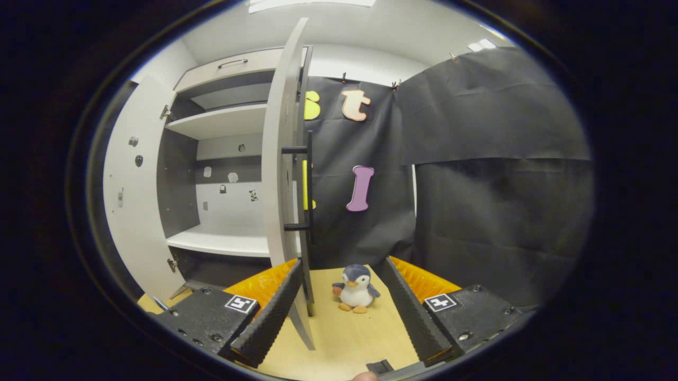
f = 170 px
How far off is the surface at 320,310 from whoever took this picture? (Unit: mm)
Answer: Approximately 540 millimeters
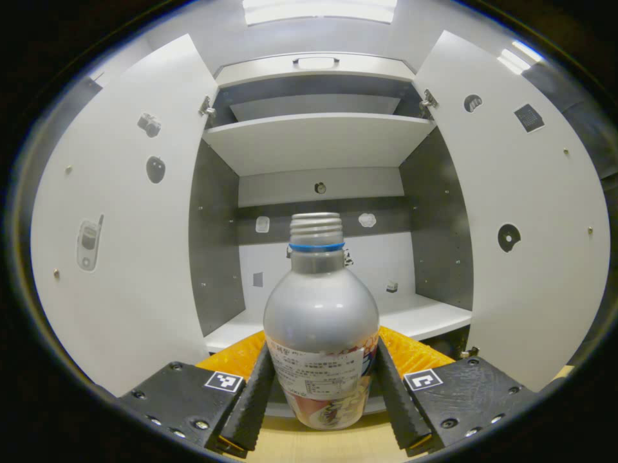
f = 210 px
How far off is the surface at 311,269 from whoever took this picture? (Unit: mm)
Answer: Approximately 94 millimeters
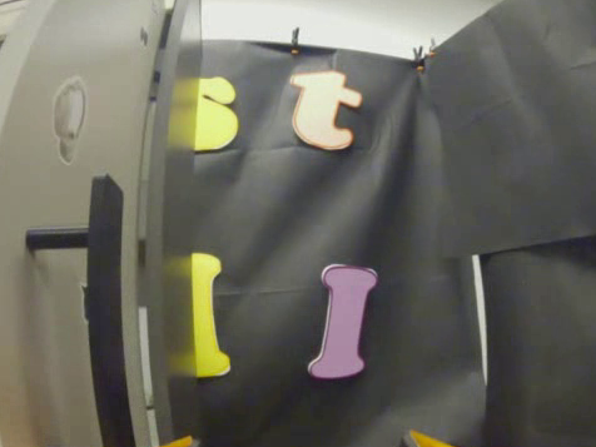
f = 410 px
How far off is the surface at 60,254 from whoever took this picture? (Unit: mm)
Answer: Approximately 162 millimeters
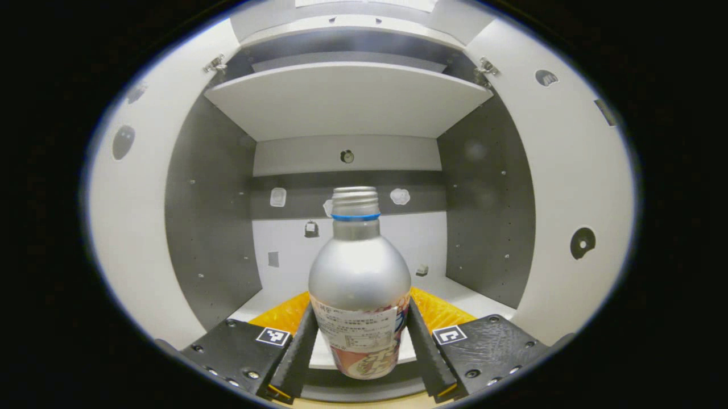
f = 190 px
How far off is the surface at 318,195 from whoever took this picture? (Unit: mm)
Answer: Approximately 398 millimeters
